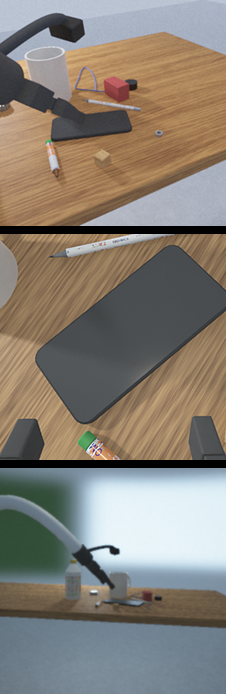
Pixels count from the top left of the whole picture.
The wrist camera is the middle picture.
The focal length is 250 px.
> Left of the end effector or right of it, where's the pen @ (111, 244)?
Left
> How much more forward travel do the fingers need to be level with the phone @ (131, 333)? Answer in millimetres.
99 millimetres
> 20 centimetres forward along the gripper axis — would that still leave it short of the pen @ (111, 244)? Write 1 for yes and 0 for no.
0
